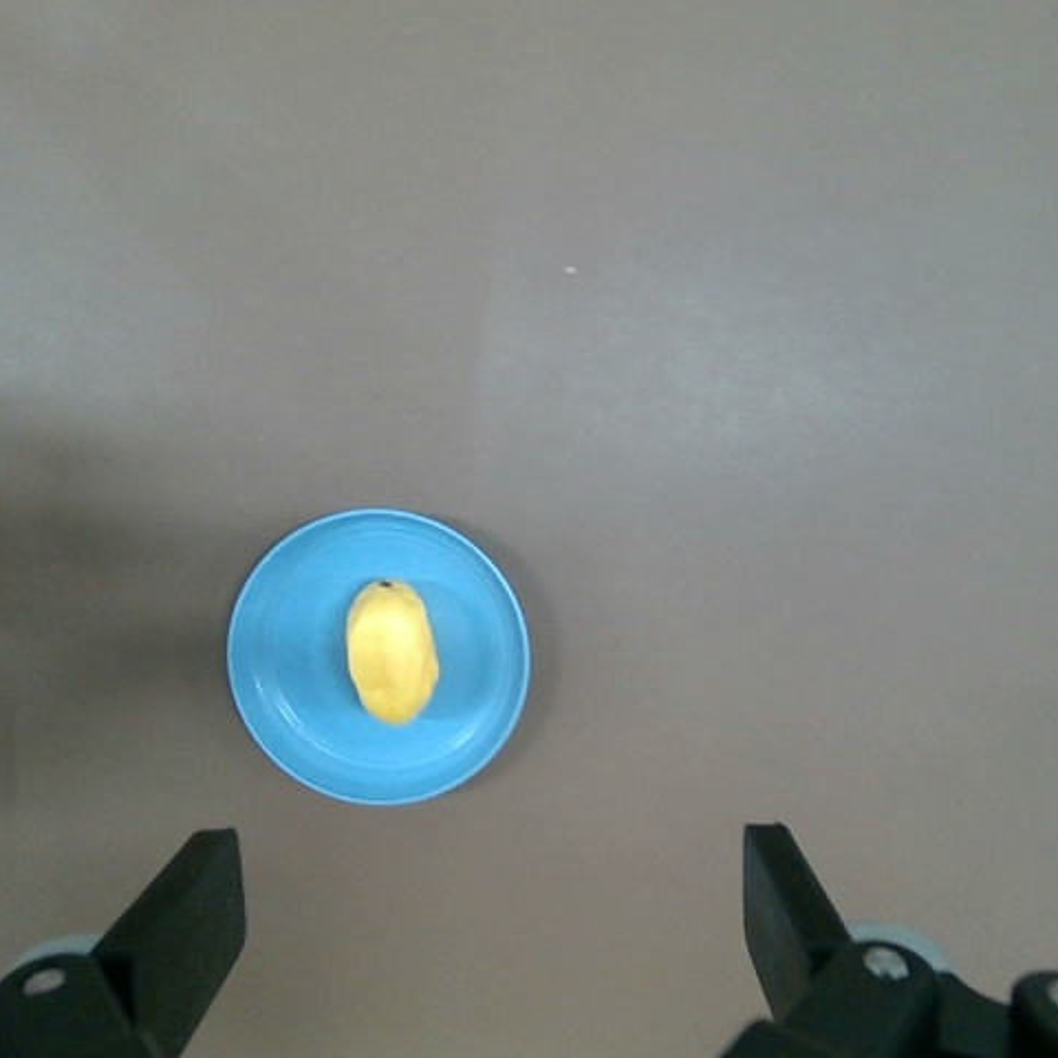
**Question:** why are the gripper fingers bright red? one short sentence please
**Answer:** the gripper fingers aren't red, they're black.

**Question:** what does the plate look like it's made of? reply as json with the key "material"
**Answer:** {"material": "plastic"}

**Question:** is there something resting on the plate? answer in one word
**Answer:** yes

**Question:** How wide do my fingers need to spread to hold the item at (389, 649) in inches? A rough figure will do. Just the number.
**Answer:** 2

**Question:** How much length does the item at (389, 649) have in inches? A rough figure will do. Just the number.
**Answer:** 4

